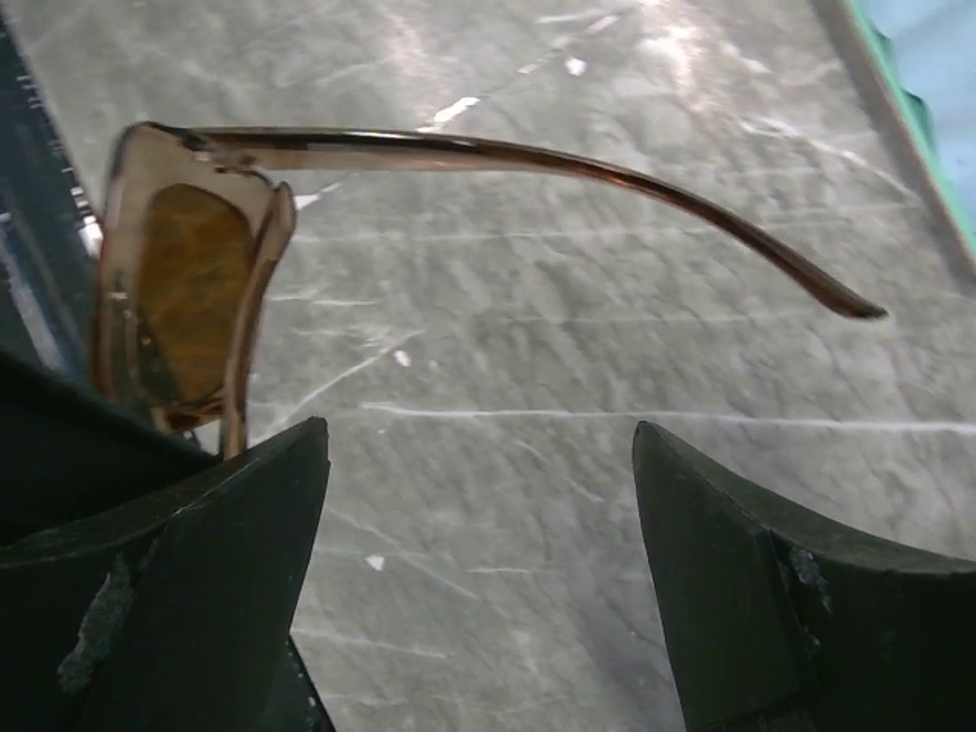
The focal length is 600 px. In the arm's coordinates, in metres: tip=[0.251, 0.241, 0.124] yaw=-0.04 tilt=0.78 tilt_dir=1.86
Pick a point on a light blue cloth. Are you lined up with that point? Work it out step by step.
Light blue cloth: at (931, 34)
Spot straight below the gripper: (569, 369)
Gap right in the image ~ 0.118 m
Gap up in the image ~ 0.117 m
Image right, in the arm's axes = (cos(yaw), sin(yaw)) = (cos(-0.04), sin(-0.04)) = (0.999, -0.040)
Image up, in the arm's axes = (-sin(yaw), cos(yaw)) = (0.040, 0.999)
Move = gap right * image right + gap up * image up = 0.118 * (0.999, -0.040) + 0.117 * (0.040, 0.999) = (0.123, 0.112) m
Target = tip + move = (0.251, 0.241) + (0.123, 0.112) = (0.374, 0.353) m
Distance to move = sqrt(0.123**2 + 0.112**2) = 0.166 m
Lined up (within 0.02 m)? 0.166 >= 0.02, so no
